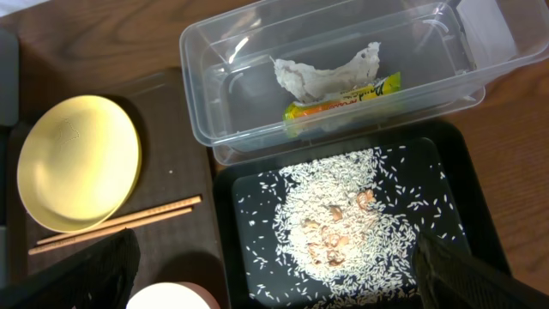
Report the horizontal and vertical correction that brings the gripper in line with the white tissue located at [307, 81]. Right: 41 mm, then up: 11 mm
Report the distance the white tissue located at [307, 81] lies ahead of the fingertips along the gripper's heading. Roughly 266 mm
To get my fingers lined up with the black tray located at [435, 136], which way and how far do I move sideways? Right: 181 mm
Robot, how far forward along the gripper's axis is the black tray located at [435, 136] from your fingertips? Roughly 218 mm
